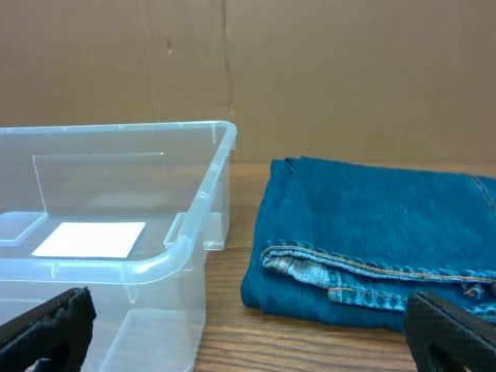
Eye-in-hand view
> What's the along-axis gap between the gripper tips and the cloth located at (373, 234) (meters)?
~0.219 meters
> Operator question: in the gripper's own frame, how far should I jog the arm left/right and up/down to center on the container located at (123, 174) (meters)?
Left 0.174 meters, then down 0.107 meters
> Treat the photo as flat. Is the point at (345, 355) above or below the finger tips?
Below
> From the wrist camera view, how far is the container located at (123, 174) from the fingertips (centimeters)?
~40.7 centimeters
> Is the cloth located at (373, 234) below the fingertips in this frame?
No
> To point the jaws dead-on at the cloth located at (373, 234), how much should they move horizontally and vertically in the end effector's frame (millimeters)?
Right 126 millimeters, then down 116 millimeters
